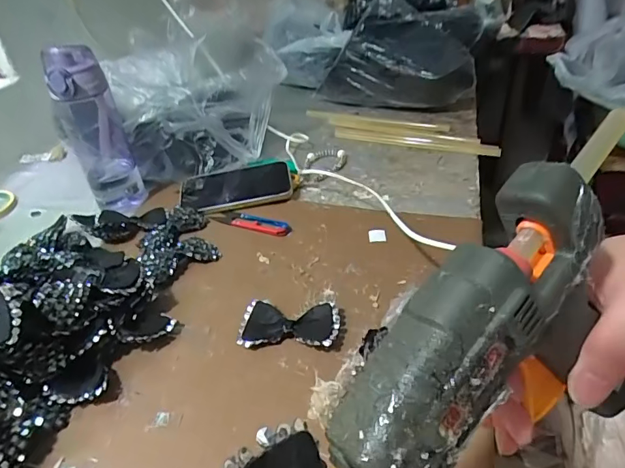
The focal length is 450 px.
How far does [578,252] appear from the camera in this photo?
19.8 cm

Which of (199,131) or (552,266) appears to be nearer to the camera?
(552,266)

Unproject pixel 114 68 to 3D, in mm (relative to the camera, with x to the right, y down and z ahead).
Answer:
(-312, -262, 711)

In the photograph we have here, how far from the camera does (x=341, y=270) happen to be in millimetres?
506

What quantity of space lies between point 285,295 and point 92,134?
390mm

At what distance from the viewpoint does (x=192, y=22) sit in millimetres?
1092

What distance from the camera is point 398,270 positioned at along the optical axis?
0.506 m

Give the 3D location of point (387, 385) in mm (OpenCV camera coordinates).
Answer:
(28, 57, 170)

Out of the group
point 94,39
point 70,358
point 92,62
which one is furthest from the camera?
point 94,39

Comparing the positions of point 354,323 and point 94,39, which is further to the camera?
point 94,39

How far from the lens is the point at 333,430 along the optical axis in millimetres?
177

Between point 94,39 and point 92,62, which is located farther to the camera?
point 94,39

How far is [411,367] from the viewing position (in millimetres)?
169

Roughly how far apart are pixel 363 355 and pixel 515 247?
8.4cm

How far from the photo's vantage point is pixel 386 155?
0.730 metres

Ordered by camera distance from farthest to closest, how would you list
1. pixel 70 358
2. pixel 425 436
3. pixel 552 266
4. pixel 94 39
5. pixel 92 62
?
1. pixel 94 39
2. pixel 92 62
3. pixel 70 358
4. pixel 552 266
5. pixel 425 436

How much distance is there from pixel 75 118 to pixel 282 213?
321 millimetres

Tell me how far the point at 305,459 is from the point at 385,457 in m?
0.040

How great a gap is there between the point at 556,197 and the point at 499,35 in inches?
38.16

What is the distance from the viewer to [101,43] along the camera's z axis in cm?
97.7

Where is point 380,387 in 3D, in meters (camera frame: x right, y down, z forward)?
(0.026, 0.058, 0.172)

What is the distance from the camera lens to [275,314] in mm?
449

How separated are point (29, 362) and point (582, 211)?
424 millimetres
